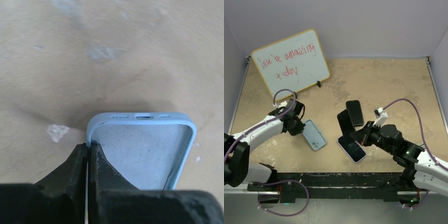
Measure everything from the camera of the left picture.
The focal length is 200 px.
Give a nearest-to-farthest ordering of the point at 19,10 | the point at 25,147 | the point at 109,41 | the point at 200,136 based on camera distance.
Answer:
1. the point at 19,10
2. the point at 109,41
3. the point at 25,147
4. the point at 200,136

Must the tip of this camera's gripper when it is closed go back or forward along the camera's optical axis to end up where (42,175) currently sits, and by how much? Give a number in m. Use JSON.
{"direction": "forward", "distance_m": 0.027}

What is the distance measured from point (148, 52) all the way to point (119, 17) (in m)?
0.03

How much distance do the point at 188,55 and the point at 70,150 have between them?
0.395ft

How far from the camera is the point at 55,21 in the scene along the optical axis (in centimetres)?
12.0

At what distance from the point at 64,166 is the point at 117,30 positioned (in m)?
0.09

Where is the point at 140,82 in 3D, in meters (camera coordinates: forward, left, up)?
(0.154, -0.022, 0.022)

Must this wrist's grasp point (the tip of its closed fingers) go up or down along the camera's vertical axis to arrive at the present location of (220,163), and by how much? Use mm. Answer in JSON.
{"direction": "down", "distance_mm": 30}

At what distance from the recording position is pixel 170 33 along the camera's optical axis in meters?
0.14

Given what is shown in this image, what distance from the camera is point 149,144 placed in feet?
0.50

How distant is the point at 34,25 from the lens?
118 mm

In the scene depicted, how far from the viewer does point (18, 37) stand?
0.12 m

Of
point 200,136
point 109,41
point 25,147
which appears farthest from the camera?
point 200,136

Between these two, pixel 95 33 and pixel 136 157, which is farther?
pixel 136 157

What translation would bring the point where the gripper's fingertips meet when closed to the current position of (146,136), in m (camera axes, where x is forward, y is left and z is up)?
(0.002, -0.042, 0.008)

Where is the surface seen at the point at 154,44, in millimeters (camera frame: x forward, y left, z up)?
(143, -30, 48)

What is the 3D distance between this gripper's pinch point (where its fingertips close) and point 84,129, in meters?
0.02

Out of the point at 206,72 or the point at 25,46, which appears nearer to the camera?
the point at 25,46

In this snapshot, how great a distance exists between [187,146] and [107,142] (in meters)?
0.06

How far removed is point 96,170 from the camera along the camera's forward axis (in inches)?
3.58

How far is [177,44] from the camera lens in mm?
147

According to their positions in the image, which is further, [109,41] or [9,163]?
[9,163]

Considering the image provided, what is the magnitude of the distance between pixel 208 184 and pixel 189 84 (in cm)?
14.3

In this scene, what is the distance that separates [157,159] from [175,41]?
0.09 m

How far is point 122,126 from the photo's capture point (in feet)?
0.47

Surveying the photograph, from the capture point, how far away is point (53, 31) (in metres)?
0.12

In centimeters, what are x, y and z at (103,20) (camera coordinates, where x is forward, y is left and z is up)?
(12.7, 0.6, 5.8)
